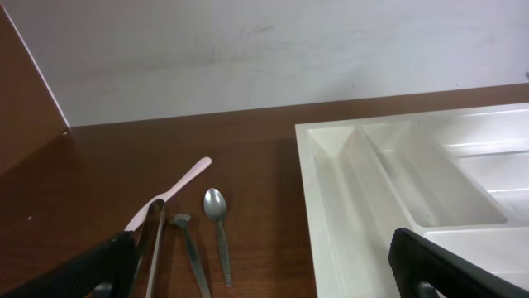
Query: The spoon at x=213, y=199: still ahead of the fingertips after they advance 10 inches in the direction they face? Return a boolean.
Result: false
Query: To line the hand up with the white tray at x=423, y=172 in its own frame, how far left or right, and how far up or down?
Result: right: 21.3 centimeters, then down: 11.4 centimeters
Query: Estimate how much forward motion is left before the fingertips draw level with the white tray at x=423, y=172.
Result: 23.9 centimeters
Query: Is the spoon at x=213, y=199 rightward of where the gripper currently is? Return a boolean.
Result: false
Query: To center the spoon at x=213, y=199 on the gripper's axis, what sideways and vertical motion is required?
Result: left: 6.4 centimeters, then down: 12.8 centimeters
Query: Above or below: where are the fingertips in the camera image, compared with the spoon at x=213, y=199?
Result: below
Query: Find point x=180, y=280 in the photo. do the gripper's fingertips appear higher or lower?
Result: higher
